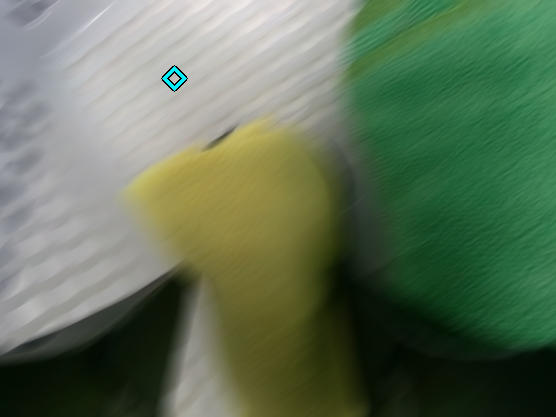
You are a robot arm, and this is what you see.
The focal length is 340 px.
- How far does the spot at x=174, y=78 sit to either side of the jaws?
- Left by 1.6in.
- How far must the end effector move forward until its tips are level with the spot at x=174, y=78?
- About 2.6in.
